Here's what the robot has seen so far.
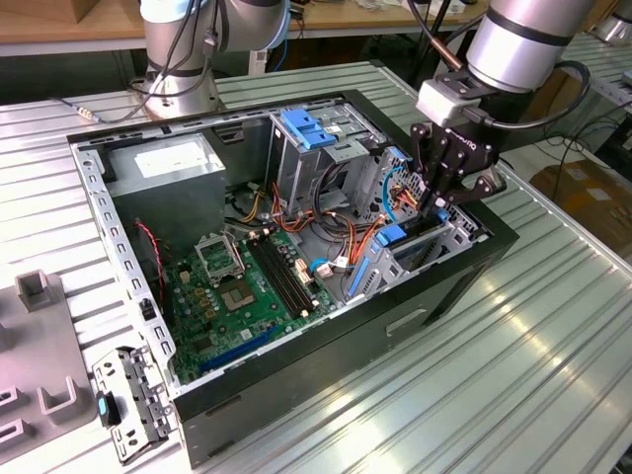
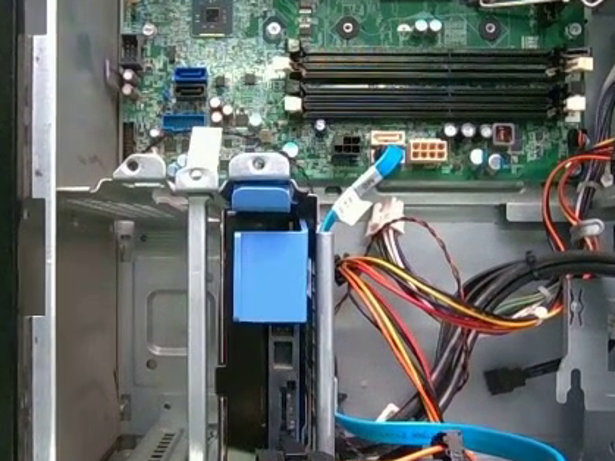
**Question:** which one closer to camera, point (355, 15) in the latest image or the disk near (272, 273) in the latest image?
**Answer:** The disk near (272, 273) in the latest image

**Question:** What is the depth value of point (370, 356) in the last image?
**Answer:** 320 millimeters

